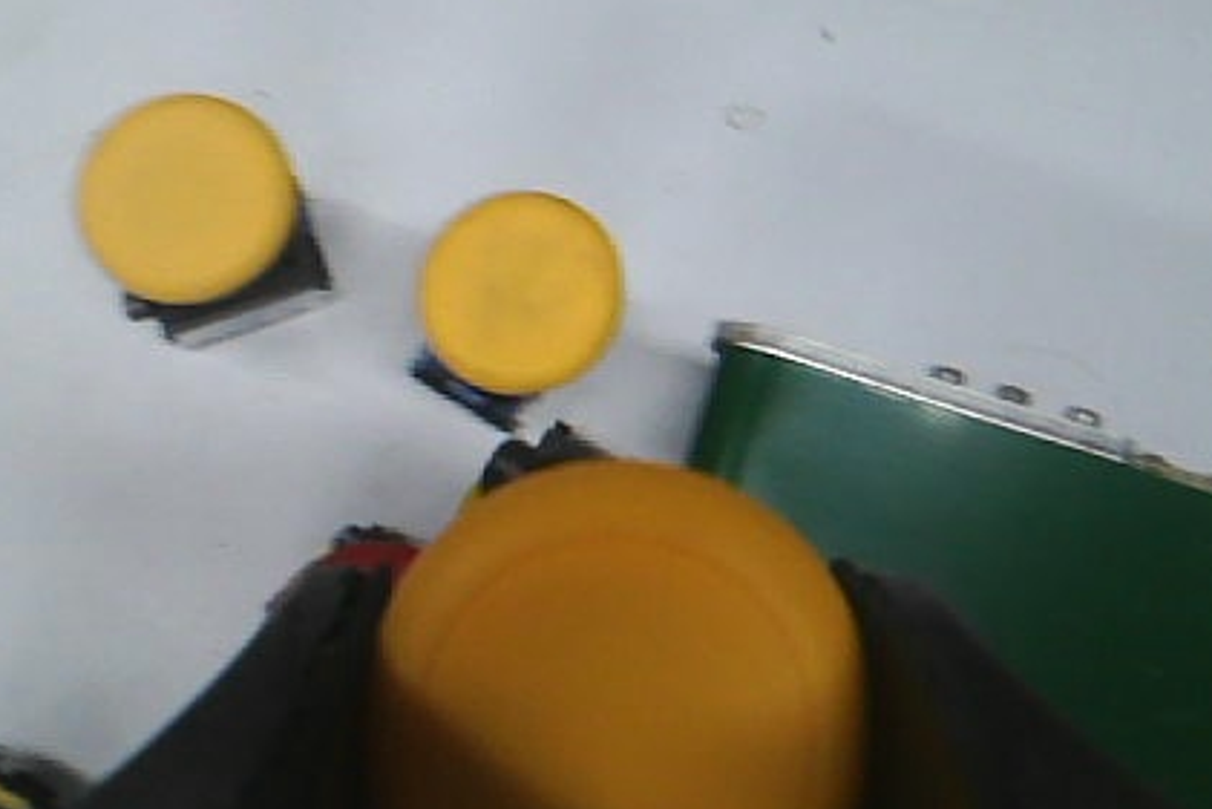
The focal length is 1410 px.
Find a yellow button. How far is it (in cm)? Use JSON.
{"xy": [191, 191], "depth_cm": 25.1}
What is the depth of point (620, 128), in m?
0.339
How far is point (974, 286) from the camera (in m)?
0.344
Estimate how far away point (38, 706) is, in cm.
30.4
